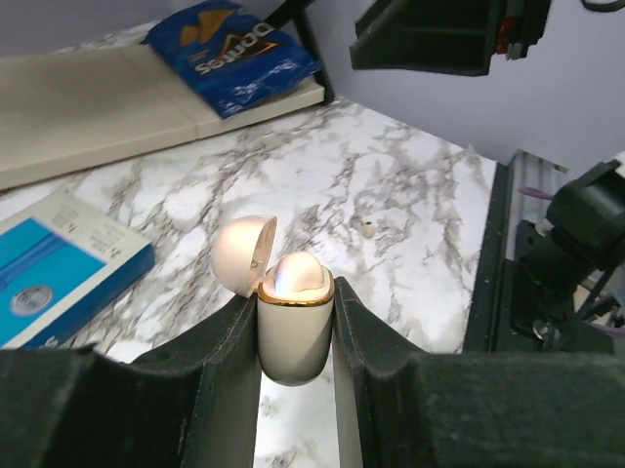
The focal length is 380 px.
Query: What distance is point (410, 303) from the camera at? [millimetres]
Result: 402
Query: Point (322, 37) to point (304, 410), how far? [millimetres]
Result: 637
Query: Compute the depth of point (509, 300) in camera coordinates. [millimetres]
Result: 430
